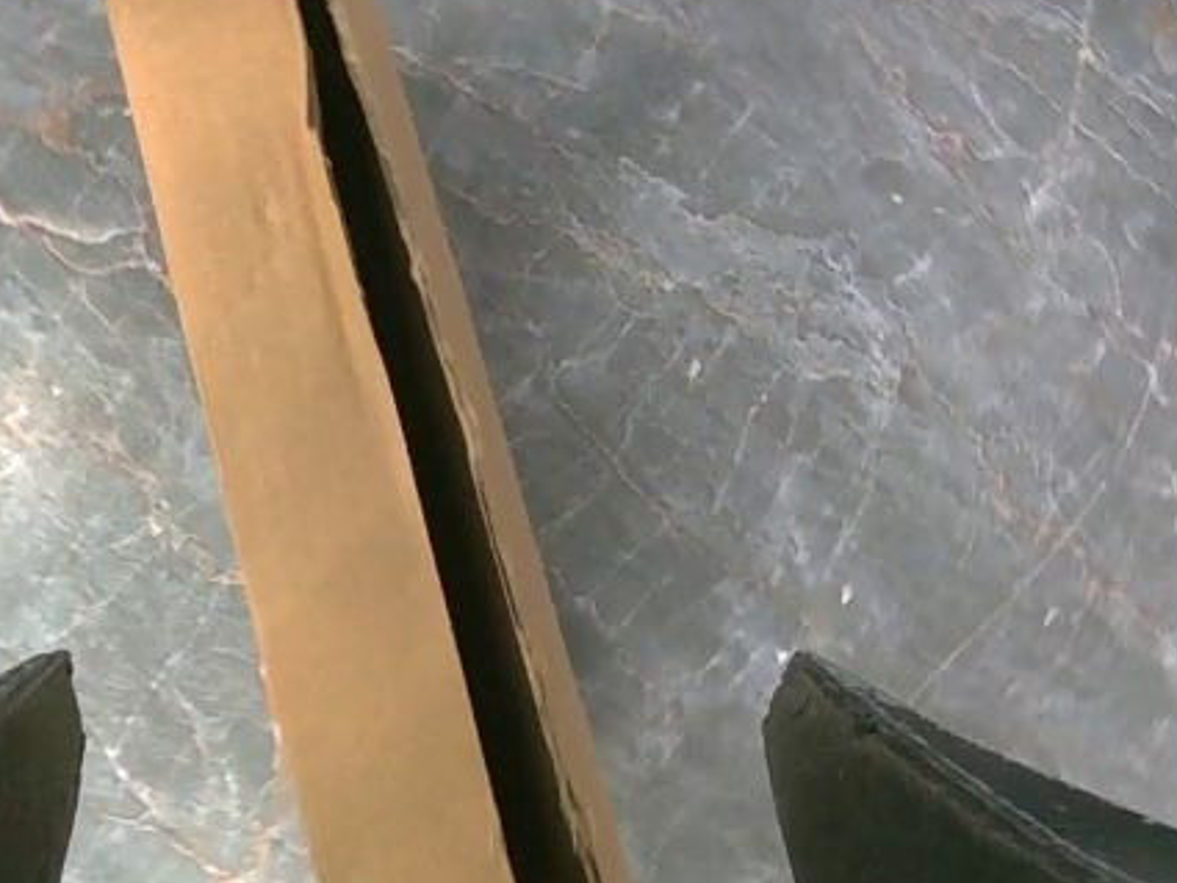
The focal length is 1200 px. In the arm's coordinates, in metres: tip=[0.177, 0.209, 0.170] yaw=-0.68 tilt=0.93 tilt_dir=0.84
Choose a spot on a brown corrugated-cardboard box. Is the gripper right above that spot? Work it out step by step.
Brown corrugated-cardboard box: at (436, 743)
Going straight down, the gripper lands at: (411, 661)
Offset right in the image ~ 0.004 m
Offset up in the image ~ -0.012 m
Image right, in the arm's axes = (cos(yaw), sin(yaw)) = (cos(-0.68), sin(-0.68)) = (0.778, -0.629)
Image up, in the arm's axes = (-sin(yaw), cos(yaw)) = (0.629, 0.778)
Move = offset right * image right + offset up * image up = 0.004 * (0.778, -0.629) + (-0.012) * (0.629, 0.778) = (-0.004, -0.012) m
Goal = tip + move = (0.177, 0.209) + (-0.004, -0.012) = (0.173, 0.197) m
Distance to move = sqrt((-0.004)**2 + (-0.012)**2) = 0.013 m
Lined up (within 0.02 m)? 0.013 < 0.02, so yes
